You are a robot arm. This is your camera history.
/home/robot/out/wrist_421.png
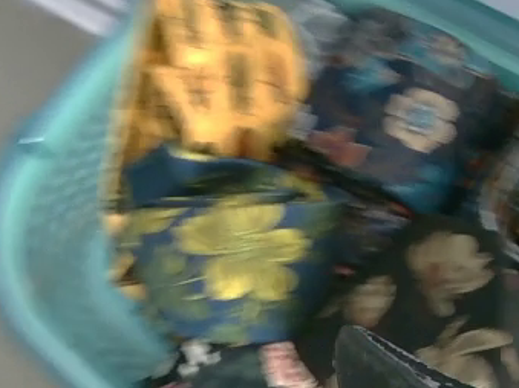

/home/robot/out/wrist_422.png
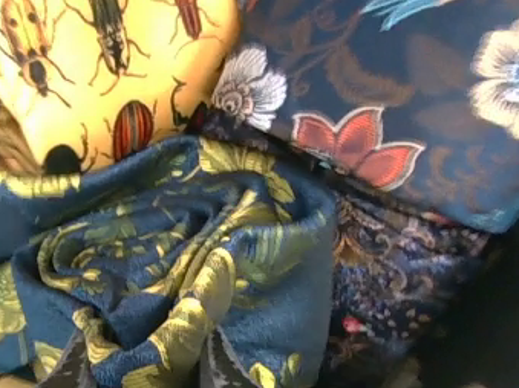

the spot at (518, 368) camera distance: 5.4 inches
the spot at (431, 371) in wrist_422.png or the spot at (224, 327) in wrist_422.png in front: the spot at (224, 327) in wrist_422.png
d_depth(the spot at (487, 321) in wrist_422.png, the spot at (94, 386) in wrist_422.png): 1.9 inches
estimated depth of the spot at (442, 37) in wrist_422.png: 5.2 inches
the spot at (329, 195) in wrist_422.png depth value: 5.6 inches
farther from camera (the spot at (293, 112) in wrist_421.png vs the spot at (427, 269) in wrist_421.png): the spot at (293, 112) in wrist_421.png
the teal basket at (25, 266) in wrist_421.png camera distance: 10.6 inches
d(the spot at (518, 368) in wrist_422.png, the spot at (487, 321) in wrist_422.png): 0.5 inches
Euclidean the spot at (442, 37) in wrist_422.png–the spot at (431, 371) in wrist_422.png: 3.0 inches
